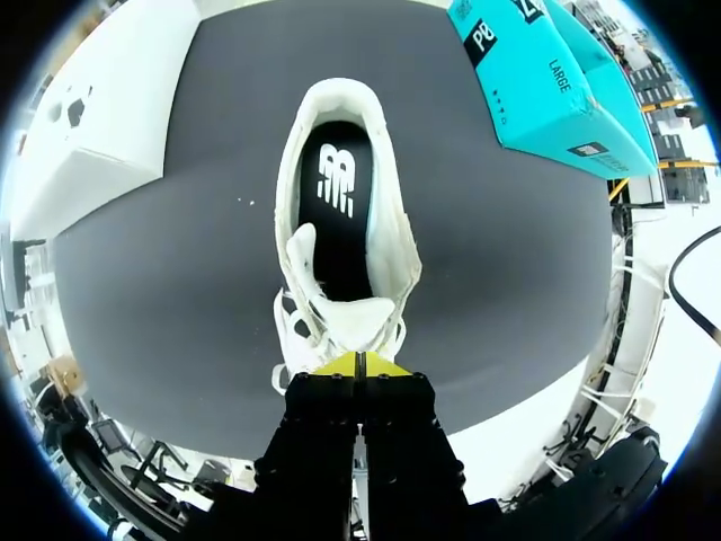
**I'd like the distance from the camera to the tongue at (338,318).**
It's roughly 12.0 cm from the lens.

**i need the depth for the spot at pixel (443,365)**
25.9 cm.

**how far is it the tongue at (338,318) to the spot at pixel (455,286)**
Around 17.3 cm, point to point.

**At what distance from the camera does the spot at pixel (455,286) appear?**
It's about 24.9 cm away.

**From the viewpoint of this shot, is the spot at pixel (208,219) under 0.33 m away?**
Yes.

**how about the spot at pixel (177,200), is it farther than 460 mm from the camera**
No.

